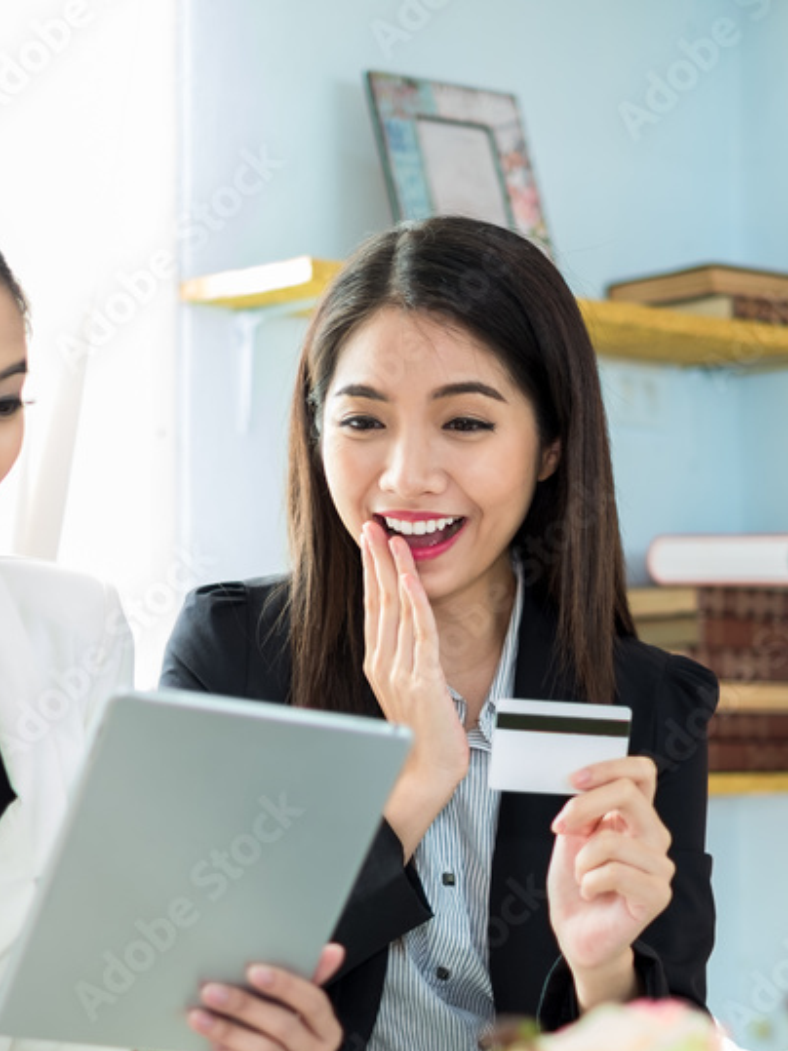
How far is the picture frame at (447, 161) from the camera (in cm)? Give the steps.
Opposite edges: (366, 73), (551, 250)
Actual span ≈ 41.3 cm
Apparent span = √((551 − 366)² + (250 − 73)²) = 256 px
Focal length ≈ 1840 px
Distance = focal length × actual span / apparent span = 1840 × 41.3 / 256 = 296.8 cm
